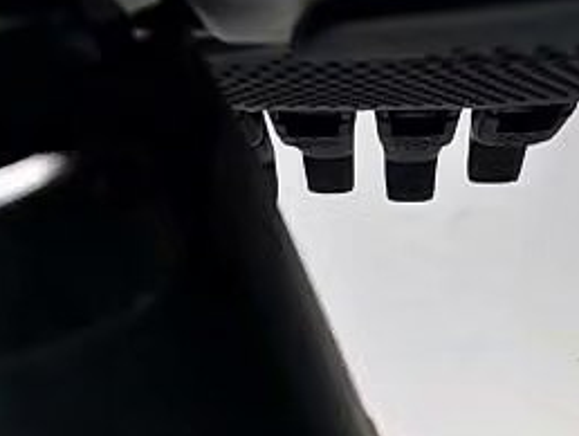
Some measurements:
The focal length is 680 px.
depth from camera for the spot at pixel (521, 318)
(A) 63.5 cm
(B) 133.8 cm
A
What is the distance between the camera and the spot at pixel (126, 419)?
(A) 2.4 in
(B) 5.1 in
A
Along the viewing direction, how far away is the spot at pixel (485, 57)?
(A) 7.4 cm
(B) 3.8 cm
A
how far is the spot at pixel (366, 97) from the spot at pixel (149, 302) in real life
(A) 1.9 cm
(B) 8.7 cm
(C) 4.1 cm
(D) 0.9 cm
C
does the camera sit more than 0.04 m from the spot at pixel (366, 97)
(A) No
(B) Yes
B
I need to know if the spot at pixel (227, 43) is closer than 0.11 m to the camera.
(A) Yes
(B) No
A
